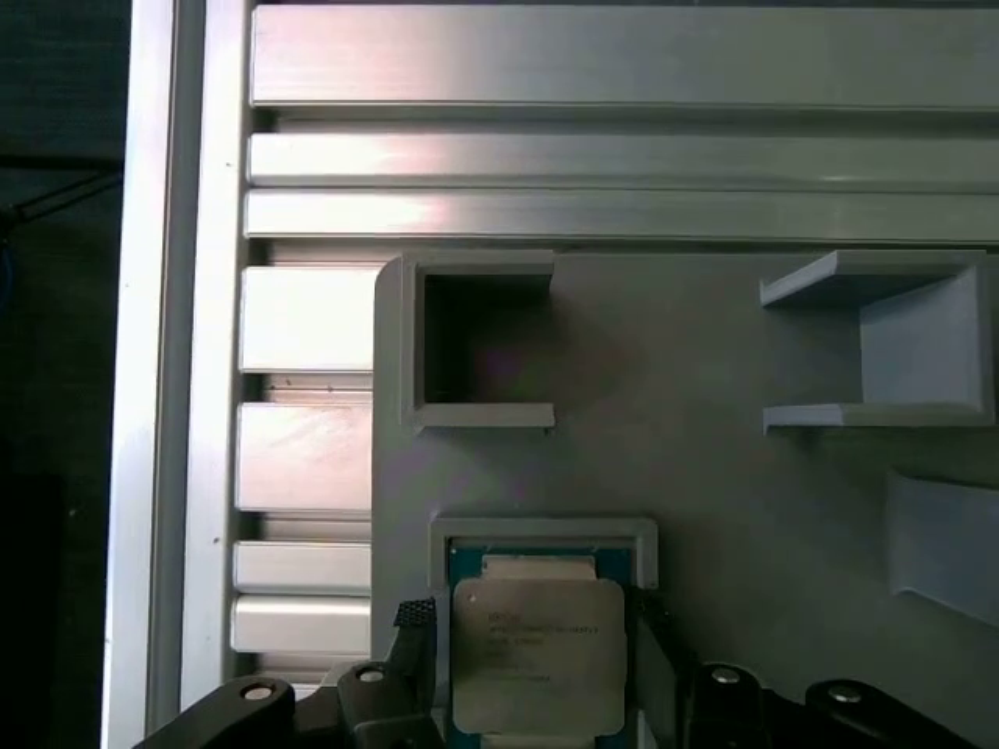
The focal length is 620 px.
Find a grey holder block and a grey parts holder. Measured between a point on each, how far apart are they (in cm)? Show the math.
Grey holder block: pixel (465, 300), depth ≈ 16.2 cm
Grey parts holder: pixel (913, 308), depth ≈ 14.8 cm
Offset in the image plane ≈ 10.9 cm
Depth offset = 16.2 - 14.8 = 1.4 cm
Distance = √(offset in the image plane² + depth offset²) = √(10.9² + 1.4²) = 11.0 cm
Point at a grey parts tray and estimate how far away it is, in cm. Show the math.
Position in the image: (657, 354)
Opposite edges: (373, 495), (885, 499)
Apparent size = √((885 - 373)² + (499 - 495)²) = 512 px
Real size ≈ 14.0 cm
Distance from the camera = focal length × real size / apparent size = 620 × 14.0 / 512 = 17.0 cm
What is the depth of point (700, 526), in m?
0.168
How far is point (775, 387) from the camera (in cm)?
17.0
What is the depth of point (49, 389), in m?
1.032
